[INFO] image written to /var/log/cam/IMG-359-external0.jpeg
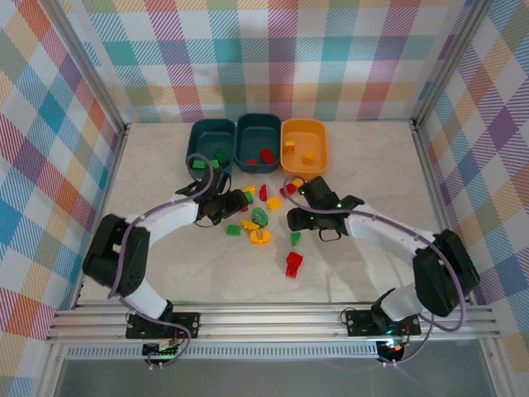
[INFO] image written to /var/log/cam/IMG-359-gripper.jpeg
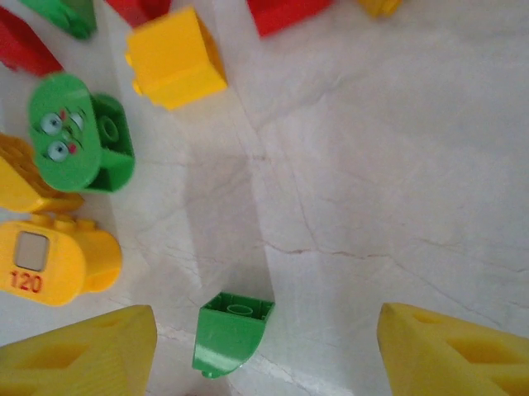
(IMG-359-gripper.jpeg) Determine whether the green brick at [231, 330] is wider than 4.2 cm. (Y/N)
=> N.
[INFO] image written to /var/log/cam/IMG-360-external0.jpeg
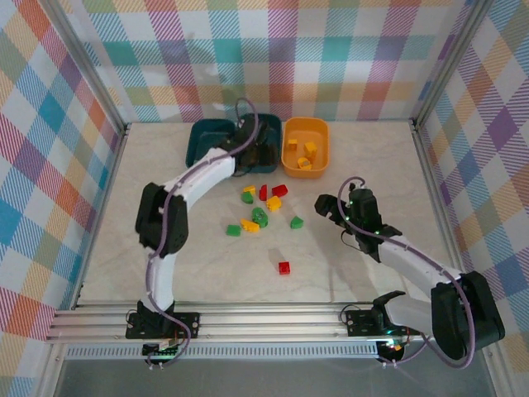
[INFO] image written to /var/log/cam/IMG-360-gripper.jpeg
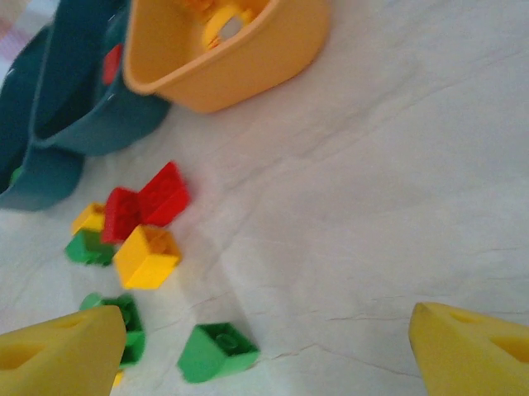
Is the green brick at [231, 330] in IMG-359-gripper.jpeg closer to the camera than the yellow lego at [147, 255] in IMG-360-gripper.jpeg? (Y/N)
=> Y.
